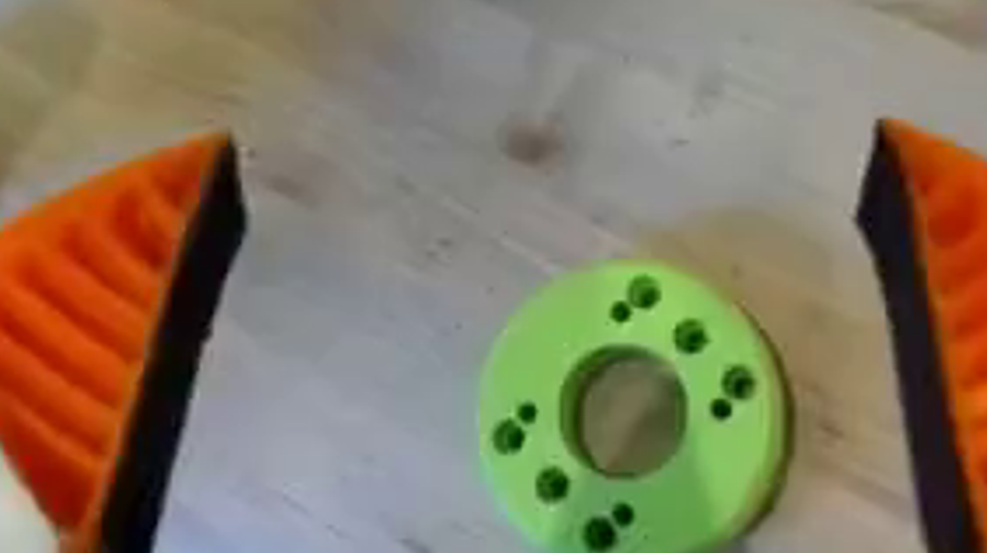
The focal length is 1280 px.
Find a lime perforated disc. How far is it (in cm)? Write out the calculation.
Location: (621, 523)
Endpoints: (481, 418), (785, 418)
Apparent span = 785 - 481 = 304 px
True span ≈ 8.8 cm
Distance from the camera = focal length × true span / apparent span = 1280 × 8.8 / 304 = 37.1 cm
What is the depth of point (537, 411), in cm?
37.3
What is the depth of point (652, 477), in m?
0.356
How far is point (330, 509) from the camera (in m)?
0.400
